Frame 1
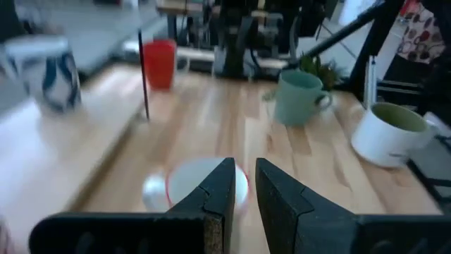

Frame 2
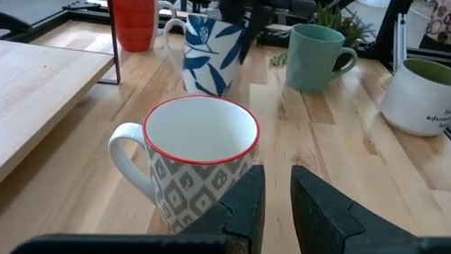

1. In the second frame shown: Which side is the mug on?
right
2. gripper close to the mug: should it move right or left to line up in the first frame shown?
right
